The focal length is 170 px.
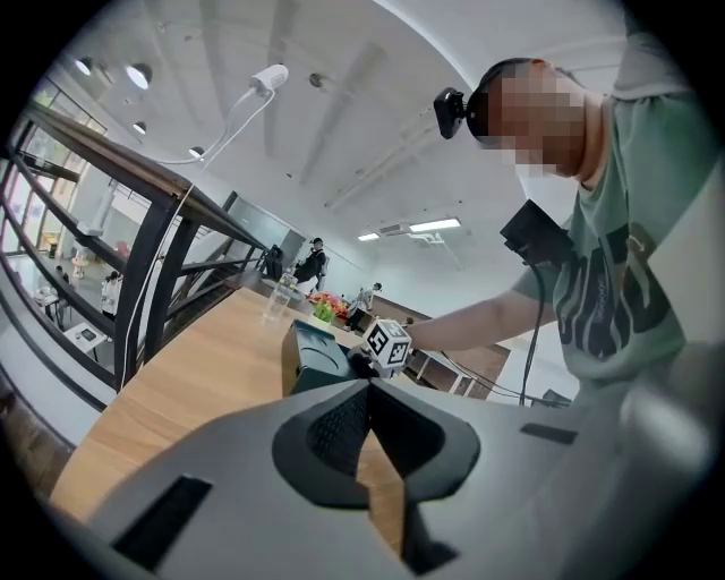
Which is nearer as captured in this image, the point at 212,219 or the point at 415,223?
the point at 212,219

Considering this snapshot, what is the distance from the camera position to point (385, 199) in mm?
3868

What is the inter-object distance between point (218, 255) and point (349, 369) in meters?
5.607

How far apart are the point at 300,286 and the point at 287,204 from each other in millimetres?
4503

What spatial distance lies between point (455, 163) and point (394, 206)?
197.2 centimetres

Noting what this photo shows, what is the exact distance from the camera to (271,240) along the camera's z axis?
239.74 inches

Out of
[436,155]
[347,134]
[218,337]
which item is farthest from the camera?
[347,134]

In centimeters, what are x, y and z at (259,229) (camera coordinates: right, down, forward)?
(-409.2, -248.5, 580.6)

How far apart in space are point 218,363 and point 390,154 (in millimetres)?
3383

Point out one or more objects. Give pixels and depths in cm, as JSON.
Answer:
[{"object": "box", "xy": [317, 351], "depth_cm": 35.5}]

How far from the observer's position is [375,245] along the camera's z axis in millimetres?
6565

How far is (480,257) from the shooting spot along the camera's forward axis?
348.3 cm

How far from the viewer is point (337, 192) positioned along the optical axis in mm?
4669

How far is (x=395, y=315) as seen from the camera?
489.1cm

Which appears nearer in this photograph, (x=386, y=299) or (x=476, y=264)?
(x=476, y=264)

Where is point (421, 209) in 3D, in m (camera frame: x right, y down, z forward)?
(1.253, -1.878, 3.480)

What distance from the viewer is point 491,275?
3149mm

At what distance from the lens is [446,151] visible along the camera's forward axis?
1.958m
